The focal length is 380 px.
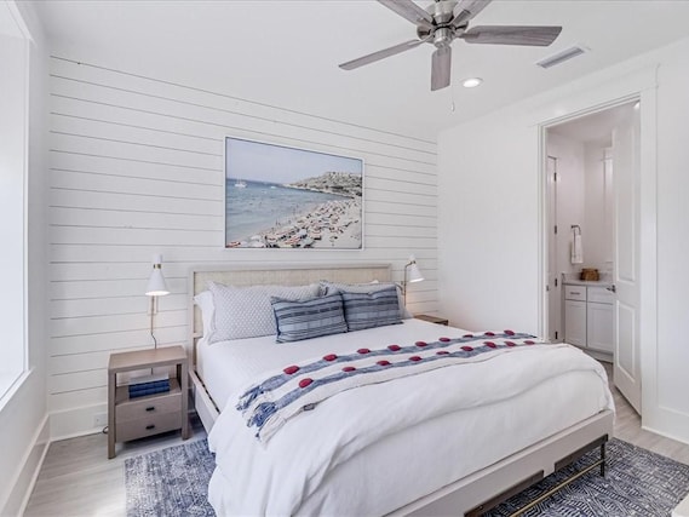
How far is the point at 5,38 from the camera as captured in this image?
208 centimetres

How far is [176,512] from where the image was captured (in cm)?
190

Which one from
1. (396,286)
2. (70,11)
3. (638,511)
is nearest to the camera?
(638,511)

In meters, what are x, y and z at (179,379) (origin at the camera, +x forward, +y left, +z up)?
(2.80, 1.22, -0.90)

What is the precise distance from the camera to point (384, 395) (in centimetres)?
153

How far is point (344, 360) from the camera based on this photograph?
1935 millimetres

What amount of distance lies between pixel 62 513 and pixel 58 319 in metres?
1.26

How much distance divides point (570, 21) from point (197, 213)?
2932mm

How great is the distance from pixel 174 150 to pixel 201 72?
0.64m

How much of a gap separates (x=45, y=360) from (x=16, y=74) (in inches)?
69.9

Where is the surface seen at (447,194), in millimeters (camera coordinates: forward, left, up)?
(4369, -1205, 751)

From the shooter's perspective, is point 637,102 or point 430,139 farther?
point 430,139

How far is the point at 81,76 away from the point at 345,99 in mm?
2040

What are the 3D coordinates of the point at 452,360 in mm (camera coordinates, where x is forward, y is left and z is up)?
(1937, -559, -526)

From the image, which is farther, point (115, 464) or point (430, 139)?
point (430, 139)

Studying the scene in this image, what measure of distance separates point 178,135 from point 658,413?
13.6ft

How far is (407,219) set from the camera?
13.9 feet

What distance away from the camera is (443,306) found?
14.6 ft

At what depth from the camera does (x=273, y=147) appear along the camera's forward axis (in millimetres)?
3420

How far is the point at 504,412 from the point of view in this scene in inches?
67.7

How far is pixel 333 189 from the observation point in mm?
3734

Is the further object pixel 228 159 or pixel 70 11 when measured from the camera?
pixel 228 159

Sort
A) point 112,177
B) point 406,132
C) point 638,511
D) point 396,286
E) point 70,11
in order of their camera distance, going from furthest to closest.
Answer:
point 406,132
point 396,286
point 112,177
point 70,11
point 638,511
